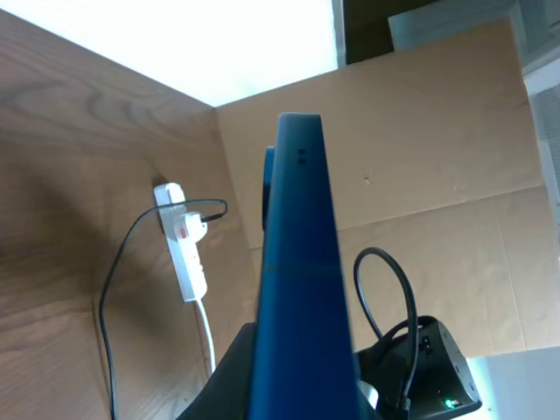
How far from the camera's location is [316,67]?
2.971 feet

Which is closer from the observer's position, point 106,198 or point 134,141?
point 106,198

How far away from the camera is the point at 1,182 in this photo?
1.206 ft

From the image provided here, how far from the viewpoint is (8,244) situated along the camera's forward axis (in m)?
0.36

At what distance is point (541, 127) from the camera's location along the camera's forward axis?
2.96 m

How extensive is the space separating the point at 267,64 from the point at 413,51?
0.36m

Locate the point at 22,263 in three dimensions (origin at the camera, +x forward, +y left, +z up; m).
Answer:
(0.368, 0.248, -0.051)

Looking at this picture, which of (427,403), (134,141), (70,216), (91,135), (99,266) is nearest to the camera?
(427,403)

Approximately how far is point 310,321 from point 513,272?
1.01 m

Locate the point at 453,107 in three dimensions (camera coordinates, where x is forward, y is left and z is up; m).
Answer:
(0.884, -0.410, 0.241)

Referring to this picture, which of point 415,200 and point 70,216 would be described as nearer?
point 70,216

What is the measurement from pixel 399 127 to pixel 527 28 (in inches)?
109.56

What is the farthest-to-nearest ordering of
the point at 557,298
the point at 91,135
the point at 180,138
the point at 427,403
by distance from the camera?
the point at 557,298 > the point at 180,138 > the point at 91,135 > the point at 427,403

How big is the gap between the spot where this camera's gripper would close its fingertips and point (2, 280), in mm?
356

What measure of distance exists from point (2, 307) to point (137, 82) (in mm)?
456

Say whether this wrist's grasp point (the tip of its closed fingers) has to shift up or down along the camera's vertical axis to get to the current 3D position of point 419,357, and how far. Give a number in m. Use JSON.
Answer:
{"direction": "down", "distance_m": 0.068}

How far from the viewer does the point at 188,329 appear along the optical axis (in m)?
0.65

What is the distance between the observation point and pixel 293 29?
67.8 cm

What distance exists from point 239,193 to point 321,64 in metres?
0.39

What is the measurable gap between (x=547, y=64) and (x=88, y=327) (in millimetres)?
3012

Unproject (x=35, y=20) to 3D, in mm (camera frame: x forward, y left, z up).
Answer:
(455, 292, 226)

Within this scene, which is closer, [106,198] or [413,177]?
[106,198]

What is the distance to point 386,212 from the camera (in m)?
0.95

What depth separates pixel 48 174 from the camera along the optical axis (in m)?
0.43

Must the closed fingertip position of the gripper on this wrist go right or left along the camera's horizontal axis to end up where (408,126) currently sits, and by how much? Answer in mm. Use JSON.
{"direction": "right", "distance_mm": 312}

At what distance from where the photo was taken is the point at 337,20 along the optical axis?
693 millimetres

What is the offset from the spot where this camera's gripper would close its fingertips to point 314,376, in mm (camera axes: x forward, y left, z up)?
(-37, -4, 8)
